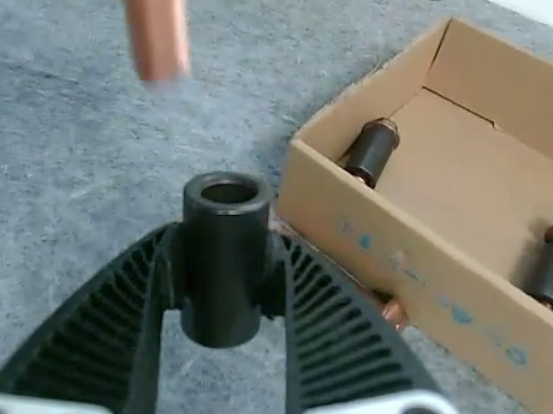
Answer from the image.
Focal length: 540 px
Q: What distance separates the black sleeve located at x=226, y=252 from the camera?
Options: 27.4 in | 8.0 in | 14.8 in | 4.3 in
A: 4.3 in
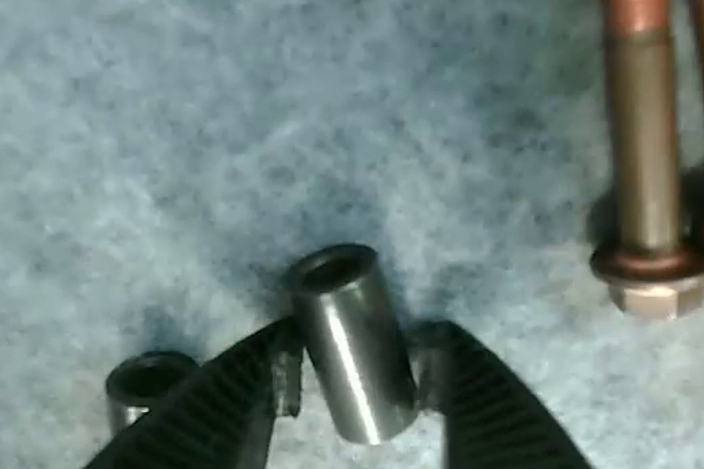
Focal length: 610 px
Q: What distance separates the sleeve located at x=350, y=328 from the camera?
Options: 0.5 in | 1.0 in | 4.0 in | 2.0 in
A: 4.0 in
